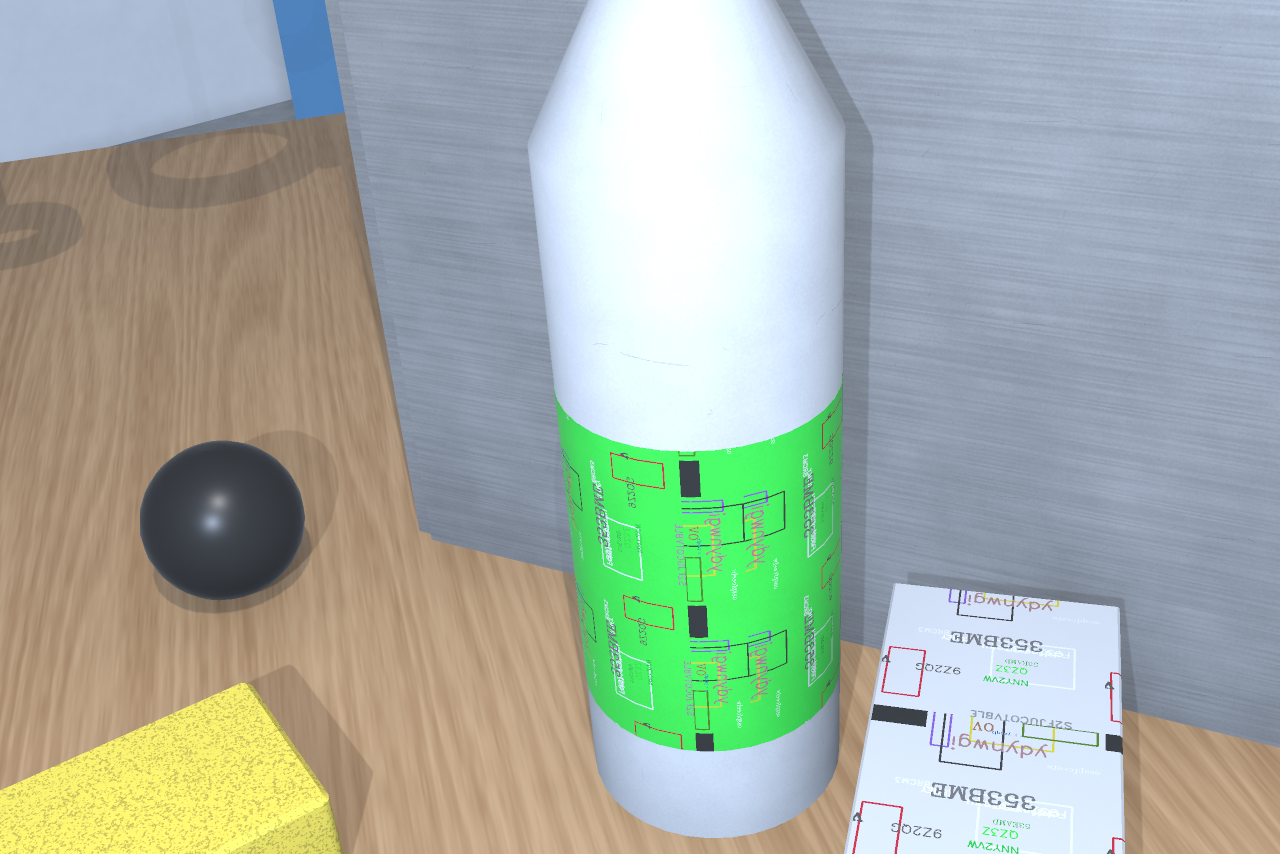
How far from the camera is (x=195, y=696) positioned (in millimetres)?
566

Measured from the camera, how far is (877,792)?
41.1 cm

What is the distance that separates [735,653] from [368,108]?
9.69 inches

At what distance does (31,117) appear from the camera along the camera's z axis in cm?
350.2

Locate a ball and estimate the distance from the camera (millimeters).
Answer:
(222, 520), 577 millimeters

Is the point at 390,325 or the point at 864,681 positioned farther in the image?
the point at 390,325

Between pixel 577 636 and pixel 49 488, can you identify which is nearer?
pixel 577 636

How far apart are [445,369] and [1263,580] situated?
31.4 cm

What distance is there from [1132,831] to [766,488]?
0.597ft

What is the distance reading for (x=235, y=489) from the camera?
58.2 centimetres

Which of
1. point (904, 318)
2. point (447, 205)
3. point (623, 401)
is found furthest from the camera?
point (447, 205)

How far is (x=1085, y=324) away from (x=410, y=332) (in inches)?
10.49

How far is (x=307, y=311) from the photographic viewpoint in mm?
847

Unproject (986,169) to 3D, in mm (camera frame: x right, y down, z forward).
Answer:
(106, -79, 446)

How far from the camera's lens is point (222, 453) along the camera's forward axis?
59.2 cm

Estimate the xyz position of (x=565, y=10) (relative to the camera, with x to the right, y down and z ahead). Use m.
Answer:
(-0.025, -0.138, 0.482)

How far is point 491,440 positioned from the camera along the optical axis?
598mm

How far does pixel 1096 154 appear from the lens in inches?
16.89
